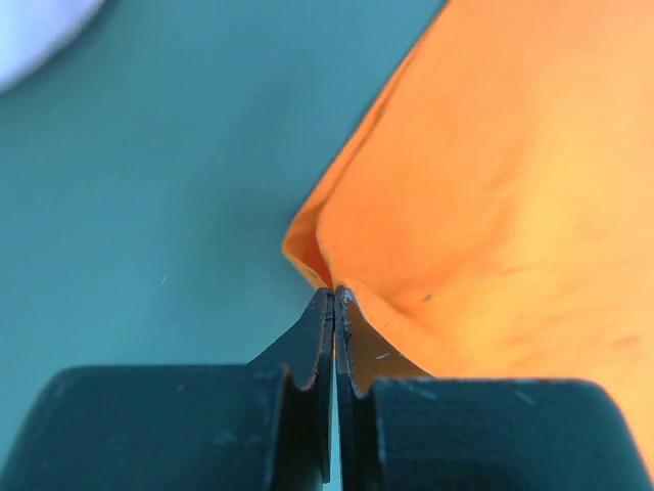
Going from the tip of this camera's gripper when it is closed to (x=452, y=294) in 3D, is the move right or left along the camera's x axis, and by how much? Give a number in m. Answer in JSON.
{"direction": "right", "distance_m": 0.071}

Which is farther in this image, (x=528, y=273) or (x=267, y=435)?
(x=528, y=273)

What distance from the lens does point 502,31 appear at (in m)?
0.233

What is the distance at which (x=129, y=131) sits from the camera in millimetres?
191

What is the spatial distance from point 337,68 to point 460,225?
0.113 metres

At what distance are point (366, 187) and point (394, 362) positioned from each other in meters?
0.150

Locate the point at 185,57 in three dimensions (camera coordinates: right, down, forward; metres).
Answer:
(-0.072, -0.092, 0.194)

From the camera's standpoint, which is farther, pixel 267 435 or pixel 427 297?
pixel 427 297

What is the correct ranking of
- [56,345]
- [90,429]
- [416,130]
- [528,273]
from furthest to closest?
1. [528,273]
2. [416,130]
3. [56,345]
4. [90,429]

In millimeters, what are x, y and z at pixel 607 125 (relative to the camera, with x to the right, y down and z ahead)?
(179, -79, 257)

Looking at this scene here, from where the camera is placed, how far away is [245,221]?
20.8cm

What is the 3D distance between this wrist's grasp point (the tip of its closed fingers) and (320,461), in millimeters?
80

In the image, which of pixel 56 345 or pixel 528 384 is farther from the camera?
pixel 56 345

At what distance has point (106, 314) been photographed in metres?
0.196

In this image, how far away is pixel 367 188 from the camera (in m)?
0.221

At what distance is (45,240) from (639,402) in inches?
15.25

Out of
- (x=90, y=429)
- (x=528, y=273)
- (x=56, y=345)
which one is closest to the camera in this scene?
(x=90, y=429)

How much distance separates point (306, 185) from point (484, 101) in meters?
0.118

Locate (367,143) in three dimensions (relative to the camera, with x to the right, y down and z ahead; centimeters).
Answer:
(1.9, -5.6, 21.9)

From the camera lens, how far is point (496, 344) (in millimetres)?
250

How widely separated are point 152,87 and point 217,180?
0.174 feet

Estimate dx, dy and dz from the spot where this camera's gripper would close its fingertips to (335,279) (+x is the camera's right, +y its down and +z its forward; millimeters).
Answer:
(1, -1, 71)

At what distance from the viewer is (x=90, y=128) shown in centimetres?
18.7

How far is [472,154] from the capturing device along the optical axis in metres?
0.235

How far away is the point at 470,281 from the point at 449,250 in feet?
0.081

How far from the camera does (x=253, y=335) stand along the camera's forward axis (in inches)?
8.42

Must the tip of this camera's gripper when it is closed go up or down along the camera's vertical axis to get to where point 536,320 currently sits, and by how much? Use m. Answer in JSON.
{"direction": "down", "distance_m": 0.029}
